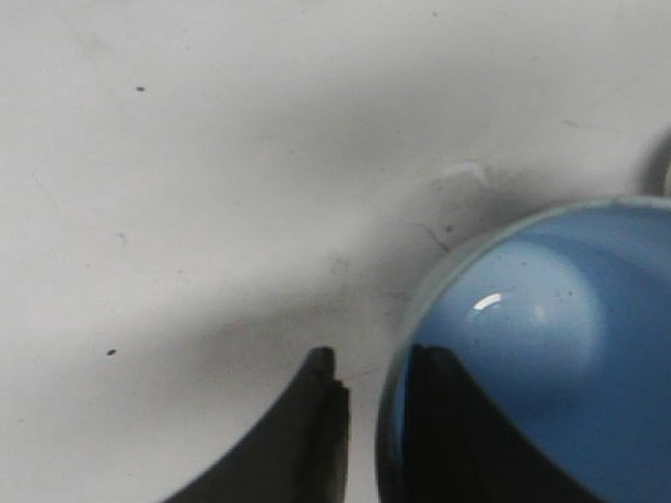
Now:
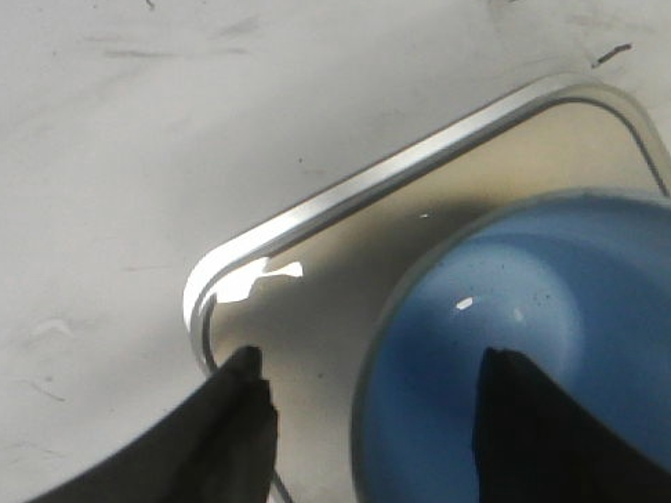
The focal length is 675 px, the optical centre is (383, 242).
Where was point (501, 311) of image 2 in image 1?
moved
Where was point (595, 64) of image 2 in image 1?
out of view
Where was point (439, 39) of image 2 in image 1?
out of view
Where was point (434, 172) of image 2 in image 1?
out of view
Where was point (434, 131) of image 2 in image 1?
out of view
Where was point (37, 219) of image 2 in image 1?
[490, 42]
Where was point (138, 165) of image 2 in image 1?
[617, 6]
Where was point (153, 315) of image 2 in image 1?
[588, 186]
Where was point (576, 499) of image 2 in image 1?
on the gripper
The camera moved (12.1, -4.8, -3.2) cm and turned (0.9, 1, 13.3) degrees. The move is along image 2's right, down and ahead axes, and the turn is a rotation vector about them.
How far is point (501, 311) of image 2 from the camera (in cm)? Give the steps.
Same point in image 1: it moved, so can't triangulate
Depth by eye ≈ 18.3 cm
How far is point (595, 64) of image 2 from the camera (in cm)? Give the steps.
Same point in image 1: out of view, so can't triangulate
Depth by eye ≈ 22.5 cm
